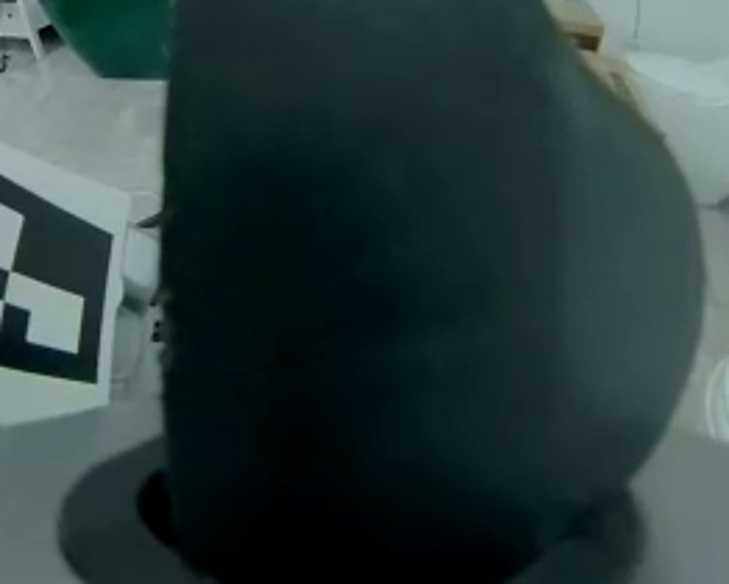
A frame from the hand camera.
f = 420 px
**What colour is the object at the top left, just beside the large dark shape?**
The object is green.

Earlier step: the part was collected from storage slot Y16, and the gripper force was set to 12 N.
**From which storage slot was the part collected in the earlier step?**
The part was collected from storage slot Y16.

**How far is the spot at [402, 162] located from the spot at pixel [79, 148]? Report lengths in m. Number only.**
2.00

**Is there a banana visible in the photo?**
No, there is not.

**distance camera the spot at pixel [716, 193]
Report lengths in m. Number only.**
1.30

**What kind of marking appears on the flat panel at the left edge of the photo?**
A black and white pattern of squares

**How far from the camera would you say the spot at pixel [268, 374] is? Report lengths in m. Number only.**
0.07

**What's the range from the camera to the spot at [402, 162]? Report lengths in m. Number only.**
0.06

